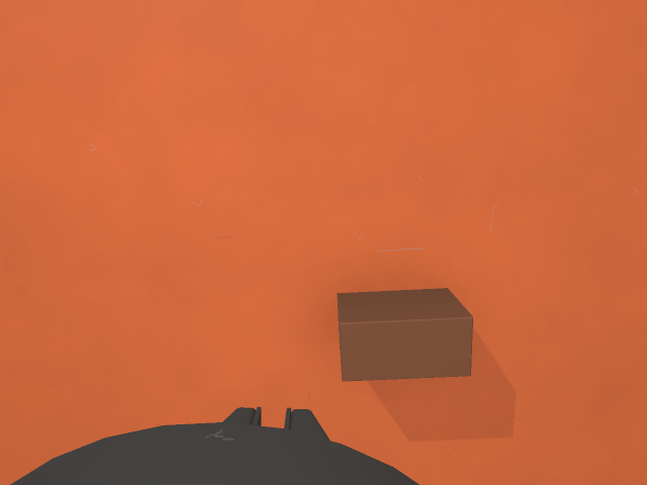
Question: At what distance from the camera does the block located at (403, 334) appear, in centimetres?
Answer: 16.5cm

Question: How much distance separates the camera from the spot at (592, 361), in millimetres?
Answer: 206mm

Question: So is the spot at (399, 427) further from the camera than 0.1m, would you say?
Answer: Yes

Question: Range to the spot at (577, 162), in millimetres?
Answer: 183mm

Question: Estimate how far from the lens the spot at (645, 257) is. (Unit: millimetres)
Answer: 193mm

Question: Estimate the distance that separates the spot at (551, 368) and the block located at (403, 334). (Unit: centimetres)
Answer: 10.1cm

